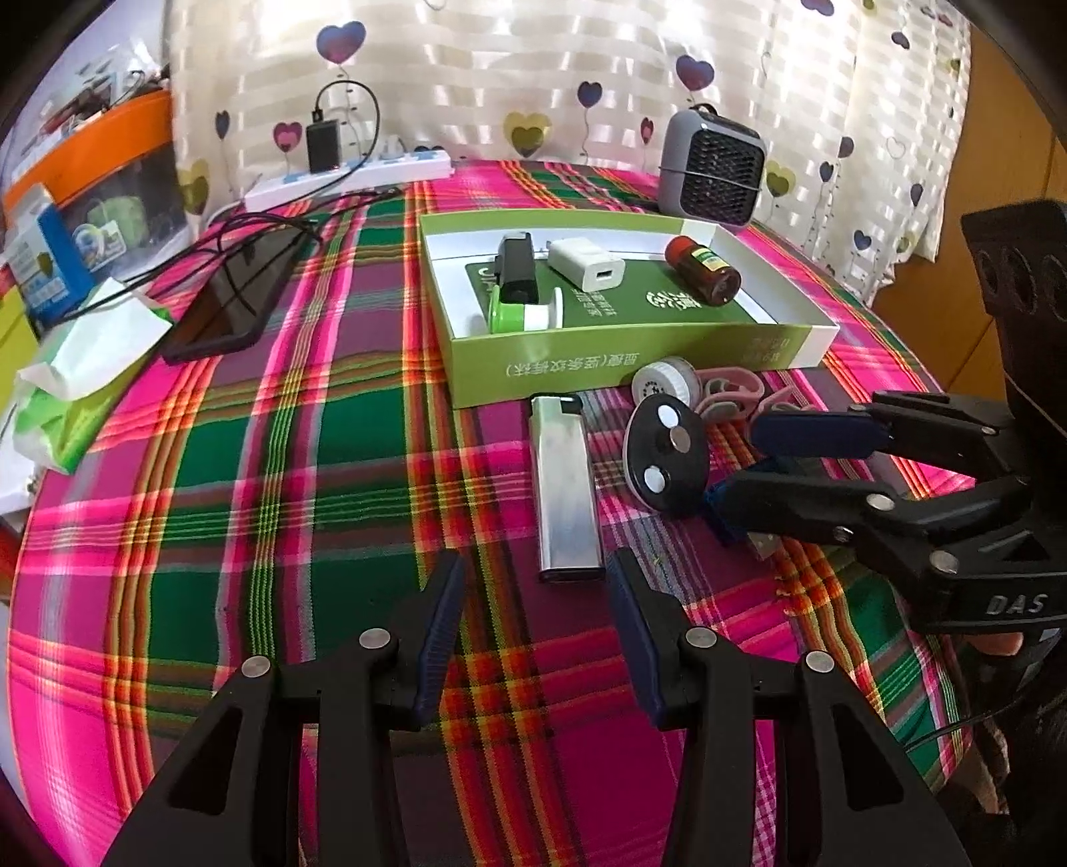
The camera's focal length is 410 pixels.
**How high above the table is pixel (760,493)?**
0.041m

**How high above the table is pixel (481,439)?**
0.000m

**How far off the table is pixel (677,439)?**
0.025m

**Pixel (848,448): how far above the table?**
0.040m

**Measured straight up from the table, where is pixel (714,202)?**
0.038m

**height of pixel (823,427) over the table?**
0.040m

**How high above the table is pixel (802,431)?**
0.034m

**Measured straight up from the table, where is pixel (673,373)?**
0.026m

